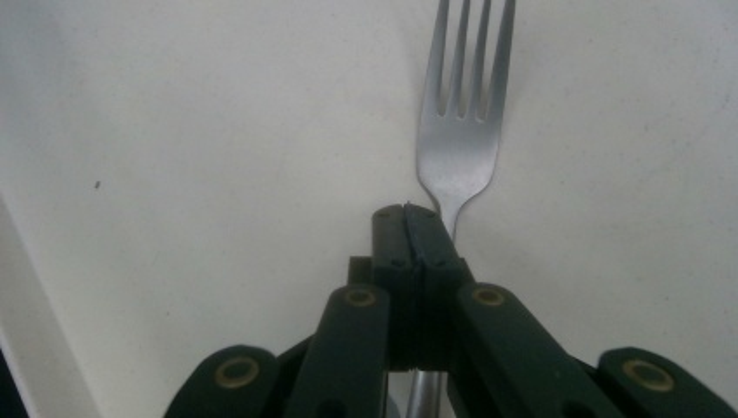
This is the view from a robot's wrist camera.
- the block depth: not in frame
- pixel of the fork: x=456, y=131
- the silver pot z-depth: silver pot not visible
- pixel x=563, y=175 depth (from camera): 4 inches
